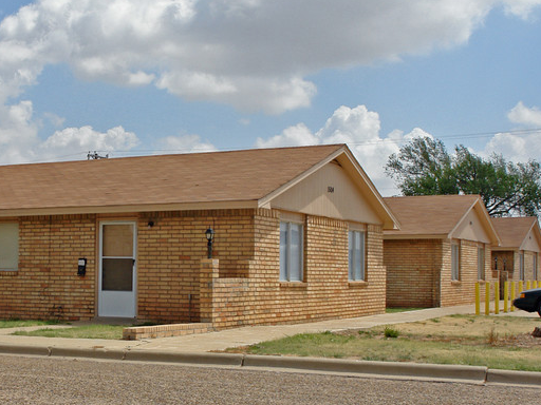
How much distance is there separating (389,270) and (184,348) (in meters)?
19.2

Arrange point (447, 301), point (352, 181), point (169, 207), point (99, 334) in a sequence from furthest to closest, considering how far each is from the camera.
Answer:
1. point (447, 301)
2. point (352, 181)
3. point (169, 207)
4. point (99, 334)

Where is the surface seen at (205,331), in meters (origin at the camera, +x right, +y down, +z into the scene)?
(-1.18, 2.35, 16.63)

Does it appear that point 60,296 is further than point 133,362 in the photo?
Yes

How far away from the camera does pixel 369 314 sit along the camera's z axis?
974 inches

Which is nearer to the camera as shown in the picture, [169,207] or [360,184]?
[169,207]

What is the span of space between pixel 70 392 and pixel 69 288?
10.2 m

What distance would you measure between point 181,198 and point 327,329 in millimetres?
3843

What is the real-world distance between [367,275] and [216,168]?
19.4ft

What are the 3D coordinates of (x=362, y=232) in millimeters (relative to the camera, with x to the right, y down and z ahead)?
(2414, 817, 25308)

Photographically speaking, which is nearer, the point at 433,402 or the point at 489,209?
the point at 433,402

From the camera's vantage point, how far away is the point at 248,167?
21.3 metres

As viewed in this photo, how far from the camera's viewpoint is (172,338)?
50.3 feet

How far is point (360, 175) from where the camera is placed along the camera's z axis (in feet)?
78.6

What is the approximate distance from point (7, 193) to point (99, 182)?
235cm

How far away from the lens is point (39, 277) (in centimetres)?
1963

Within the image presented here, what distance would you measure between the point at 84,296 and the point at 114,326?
201cm

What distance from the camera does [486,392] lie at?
415 inches

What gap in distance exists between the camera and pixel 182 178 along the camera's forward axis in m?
20.7

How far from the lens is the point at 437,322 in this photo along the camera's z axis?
21911 mm

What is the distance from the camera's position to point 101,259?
764 inches

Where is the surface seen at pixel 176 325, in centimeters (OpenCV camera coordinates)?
(-160, 212, 1571)

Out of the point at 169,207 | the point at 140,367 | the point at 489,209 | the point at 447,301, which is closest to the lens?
the point at 140,367
